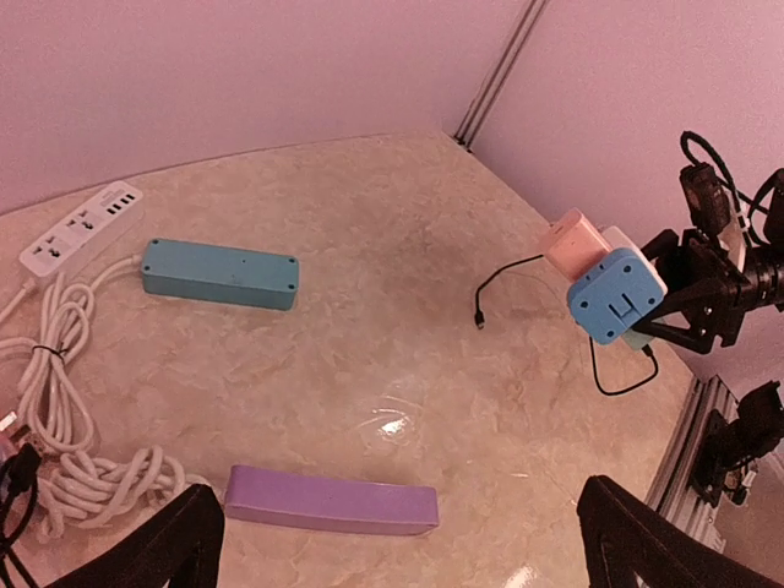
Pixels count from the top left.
Suppose this photo were printed on window glass so it reads correctly from indoors. Seen from outdoors, is the blue plug block @ [619, 290] to the left or right of the purple power strip @ [267, 496]?
left
If you spun the picture half a turn, which of the blue plug block @ [619, 290] or the purple power strip @ [267, 496] would sit lower in the frame?
the blue plug block
Taking rightward in the camera view as positive, is the sideways position of the blue plug block @ [619, 290] minus that of the gripper positive or negative?
positive
Turn this photo upside down. Is the purple power strip @ [267, 496] then to the left or right of the gripper?
right
